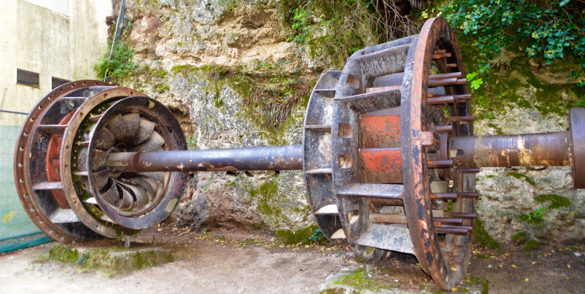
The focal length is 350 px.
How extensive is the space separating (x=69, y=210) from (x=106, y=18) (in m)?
5.02

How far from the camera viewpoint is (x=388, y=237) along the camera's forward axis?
86.5 inches

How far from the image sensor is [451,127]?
6.82 feet

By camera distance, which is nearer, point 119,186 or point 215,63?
point 119,186

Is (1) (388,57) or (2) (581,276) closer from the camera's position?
(1) (388,57)

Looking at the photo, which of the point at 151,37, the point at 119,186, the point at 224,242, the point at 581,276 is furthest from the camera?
the point at 151,37

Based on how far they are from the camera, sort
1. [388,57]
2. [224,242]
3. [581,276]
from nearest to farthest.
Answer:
[388,57], [581,276], [224,242]

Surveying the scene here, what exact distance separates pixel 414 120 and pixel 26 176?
404 centimetres

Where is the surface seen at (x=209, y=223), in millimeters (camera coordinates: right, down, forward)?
(-1435, 1312, 6047)

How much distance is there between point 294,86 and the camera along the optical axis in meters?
5.77

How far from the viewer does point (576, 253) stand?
3.91m

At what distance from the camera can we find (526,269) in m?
3.76

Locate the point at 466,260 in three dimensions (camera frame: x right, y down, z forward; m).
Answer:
(1.48, 0.96, 2.99)

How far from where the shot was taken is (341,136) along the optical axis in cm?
216

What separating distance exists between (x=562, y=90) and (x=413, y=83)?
354 cm

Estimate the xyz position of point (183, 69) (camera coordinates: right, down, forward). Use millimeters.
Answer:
(-2007, -1437, 6469)

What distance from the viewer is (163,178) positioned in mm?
4699

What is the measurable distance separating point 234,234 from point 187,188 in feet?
4.52

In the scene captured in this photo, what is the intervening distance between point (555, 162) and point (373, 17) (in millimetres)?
3867

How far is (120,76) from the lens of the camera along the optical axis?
7.00 metres

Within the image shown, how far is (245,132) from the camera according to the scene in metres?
5.79

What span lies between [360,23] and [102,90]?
3764mm

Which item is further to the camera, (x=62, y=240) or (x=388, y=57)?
(x=62, y=240)
